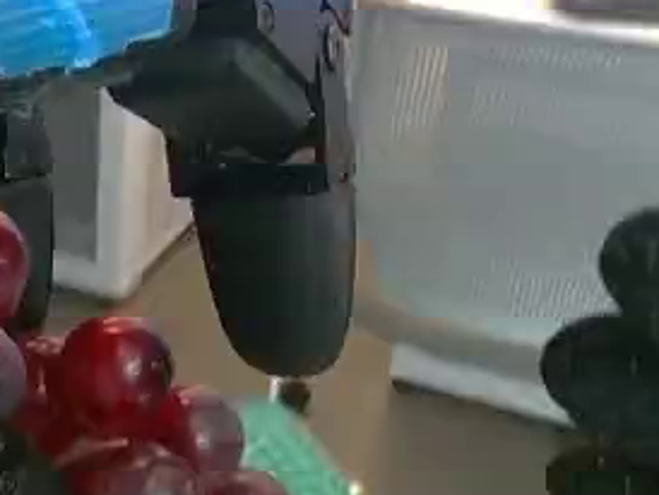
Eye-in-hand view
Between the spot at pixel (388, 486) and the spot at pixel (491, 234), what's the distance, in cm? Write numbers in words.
sixty-three centimetres
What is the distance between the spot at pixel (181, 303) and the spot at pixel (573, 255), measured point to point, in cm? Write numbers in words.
one hundred ten centimetres
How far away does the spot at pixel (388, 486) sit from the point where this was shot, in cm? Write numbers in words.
one hundred fifty-seven centimetres
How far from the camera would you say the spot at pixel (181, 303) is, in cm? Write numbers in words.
two hundred one centimetres
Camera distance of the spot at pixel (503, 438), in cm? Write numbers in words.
one hundred seventy-three centimetres
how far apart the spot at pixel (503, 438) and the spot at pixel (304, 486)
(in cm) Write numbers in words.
one hundred thirty-seven centimetres
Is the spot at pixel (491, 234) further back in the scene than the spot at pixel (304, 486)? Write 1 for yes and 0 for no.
1
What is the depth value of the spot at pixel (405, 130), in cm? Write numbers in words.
one hundred five centimetres
